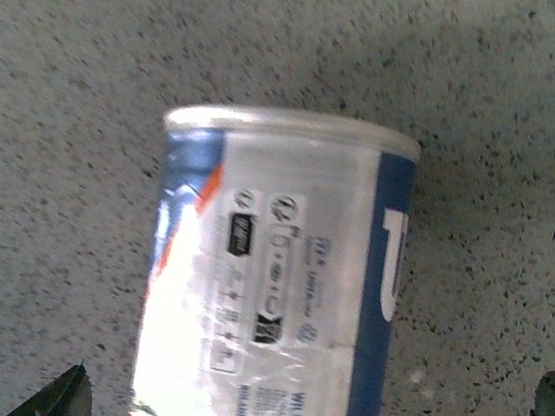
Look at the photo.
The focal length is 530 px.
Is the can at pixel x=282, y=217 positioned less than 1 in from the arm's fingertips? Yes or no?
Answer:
No.
